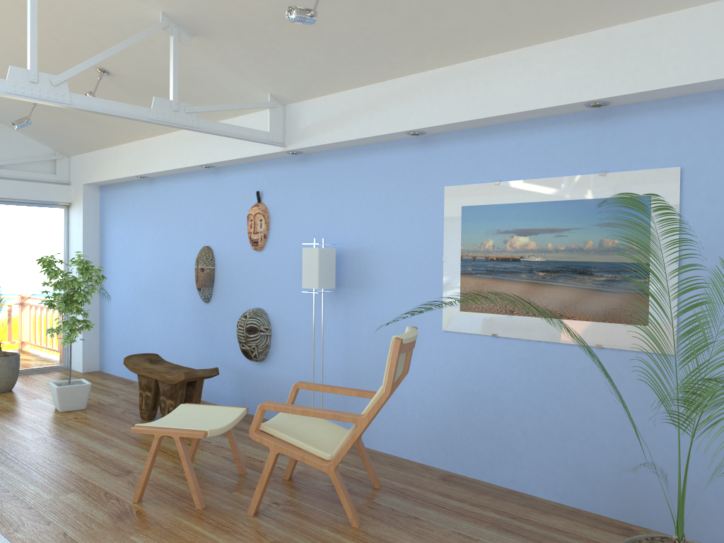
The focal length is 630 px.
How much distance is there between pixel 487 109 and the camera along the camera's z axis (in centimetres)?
363

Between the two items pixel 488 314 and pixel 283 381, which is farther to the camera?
pixel 283 381

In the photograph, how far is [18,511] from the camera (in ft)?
11.0

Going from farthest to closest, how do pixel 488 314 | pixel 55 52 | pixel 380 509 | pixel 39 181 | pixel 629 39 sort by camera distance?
1. pixel 39 181
2. pixel 55 52
3. pixel 488 314
4. pixel 380 509
5. pixel 629 39

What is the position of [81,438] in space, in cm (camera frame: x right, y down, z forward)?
(-211, 125, 472)

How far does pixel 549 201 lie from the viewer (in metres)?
3.58

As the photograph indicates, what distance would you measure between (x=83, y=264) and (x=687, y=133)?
4795 millimetres

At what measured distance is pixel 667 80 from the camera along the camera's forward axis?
2.97 m

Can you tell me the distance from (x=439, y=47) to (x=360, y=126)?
0.85 metres

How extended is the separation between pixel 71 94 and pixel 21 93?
276 millimetres

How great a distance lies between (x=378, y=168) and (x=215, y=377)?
266cm

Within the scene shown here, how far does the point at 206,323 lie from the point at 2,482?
94.5 inches

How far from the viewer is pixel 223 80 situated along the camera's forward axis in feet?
15.5

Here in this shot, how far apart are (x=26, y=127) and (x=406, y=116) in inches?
195

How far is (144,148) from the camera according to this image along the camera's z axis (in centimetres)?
631

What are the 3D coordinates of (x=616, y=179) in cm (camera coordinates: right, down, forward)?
(135, -49, 332)

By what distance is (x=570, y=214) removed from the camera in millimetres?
3494

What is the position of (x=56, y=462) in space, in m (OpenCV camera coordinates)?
(-2.02, 1.27, 4.15)

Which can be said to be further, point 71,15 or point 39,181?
point 39,181

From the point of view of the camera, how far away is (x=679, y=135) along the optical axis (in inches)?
123

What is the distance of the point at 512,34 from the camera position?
3.39m

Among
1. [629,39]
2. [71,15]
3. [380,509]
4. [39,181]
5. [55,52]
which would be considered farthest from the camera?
[39,181]

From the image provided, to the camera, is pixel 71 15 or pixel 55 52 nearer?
pixel 71 15
